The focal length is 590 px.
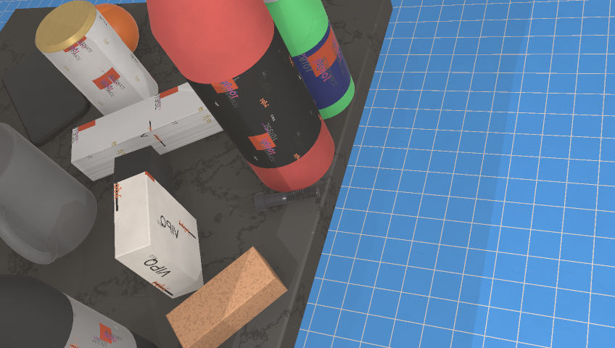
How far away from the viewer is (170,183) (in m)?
0.564

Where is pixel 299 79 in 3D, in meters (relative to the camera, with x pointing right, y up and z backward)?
(-0.006, 0.072, -0.453)

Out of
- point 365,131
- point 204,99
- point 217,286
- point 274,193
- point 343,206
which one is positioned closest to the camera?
point 204,99

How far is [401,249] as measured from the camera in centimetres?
119.2

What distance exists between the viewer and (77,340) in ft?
1.248

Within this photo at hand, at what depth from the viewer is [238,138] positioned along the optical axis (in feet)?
1.513

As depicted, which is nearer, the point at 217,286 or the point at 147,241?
the point at 147,241

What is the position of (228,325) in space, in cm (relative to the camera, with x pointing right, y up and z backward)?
(-6.1, -11.6, -45.4)

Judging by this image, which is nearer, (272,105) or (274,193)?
(272,105)

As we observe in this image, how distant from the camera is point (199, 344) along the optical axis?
448 mm

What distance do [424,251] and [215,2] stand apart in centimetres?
89.9

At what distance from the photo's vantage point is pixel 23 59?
75.4cm

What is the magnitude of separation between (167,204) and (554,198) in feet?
2.909

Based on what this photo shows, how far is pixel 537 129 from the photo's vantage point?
1236mm

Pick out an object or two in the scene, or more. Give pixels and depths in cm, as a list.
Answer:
- box [156, 235]: 44.5 cm
- phone [43, 98]: 69.7 cm
- mug [40, 201]: 51.8 cm
- bolt [284, 198]: 50.6 cm

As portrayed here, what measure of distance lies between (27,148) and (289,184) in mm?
228

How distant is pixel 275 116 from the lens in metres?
0.441

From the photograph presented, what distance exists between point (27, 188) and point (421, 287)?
808 mm
